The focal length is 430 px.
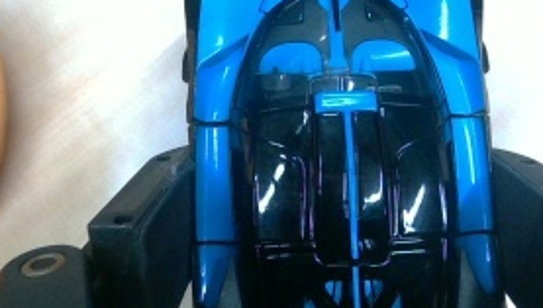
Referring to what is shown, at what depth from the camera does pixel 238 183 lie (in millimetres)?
85

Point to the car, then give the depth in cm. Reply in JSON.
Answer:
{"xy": [340, 122], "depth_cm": 8.2}

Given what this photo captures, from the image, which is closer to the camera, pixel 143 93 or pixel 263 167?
pixel 263 167

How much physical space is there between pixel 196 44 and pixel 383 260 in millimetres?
59

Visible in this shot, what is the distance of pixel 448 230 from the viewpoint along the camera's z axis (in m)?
0.079

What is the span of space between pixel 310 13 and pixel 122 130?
10.4 cm

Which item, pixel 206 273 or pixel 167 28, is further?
pixel 167 28

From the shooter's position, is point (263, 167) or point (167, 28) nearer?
point (263, 167)

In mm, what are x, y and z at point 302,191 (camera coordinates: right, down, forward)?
(6, 7, 82)

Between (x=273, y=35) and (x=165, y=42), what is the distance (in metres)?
0.095

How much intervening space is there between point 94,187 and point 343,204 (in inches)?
4.61

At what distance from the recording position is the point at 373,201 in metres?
0.080

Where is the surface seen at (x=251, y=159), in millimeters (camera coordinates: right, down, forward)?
(-4, 1, 86)

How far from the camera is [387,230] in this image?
79mm

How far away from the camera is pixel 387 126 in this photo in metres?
0.083

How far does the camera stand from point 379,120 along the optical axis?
8.3 centimetres

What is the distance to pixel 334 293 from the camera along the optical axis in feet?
0.256

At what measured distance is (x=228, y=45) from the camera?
0.091 m
